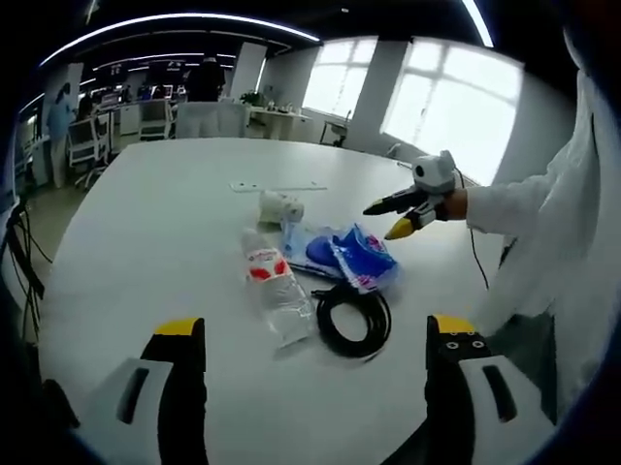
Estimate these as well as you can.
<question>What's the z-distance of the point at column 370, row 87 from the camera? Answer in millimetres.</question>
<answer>I'd estimate 2616 millimetres.</answer>
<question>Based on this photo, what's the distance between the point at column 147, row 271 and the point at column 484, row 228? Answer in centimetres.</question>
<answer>I'd say 59.1 centimetres.</answer>
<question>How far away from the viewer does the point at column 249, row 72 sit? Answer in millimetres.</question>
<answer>It's roughly 4148 millimetres from the lens.</answer>
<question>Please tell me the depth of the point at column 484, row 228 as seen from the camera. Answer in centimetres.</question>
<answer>30.3 centimetres.</answer>
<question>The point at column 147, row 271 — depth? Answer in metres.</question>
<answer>Somewhere near 0.220 metres.</answer>
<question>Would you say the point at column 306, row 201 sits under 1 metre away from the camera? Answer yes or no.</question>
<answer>yes</answer>
